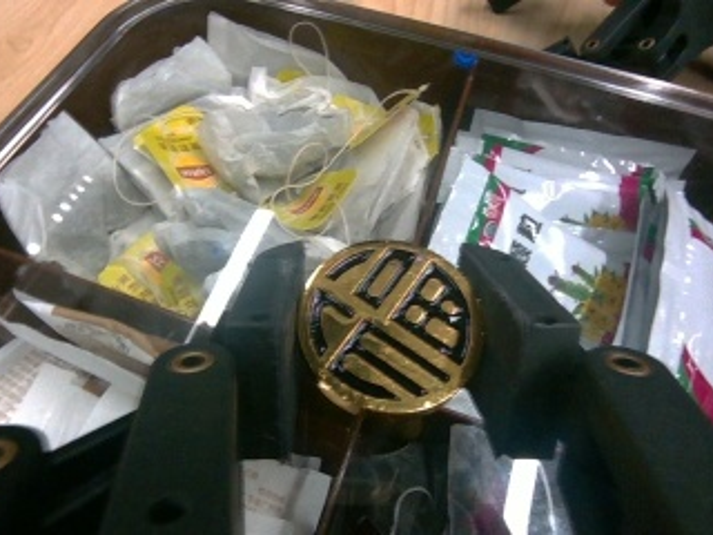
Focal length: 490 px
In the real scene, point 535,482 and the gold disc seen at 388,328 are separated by 0.05m, point to point.
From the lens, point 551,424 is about 0.08m away.
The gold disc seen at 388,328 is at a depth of 0.09m.
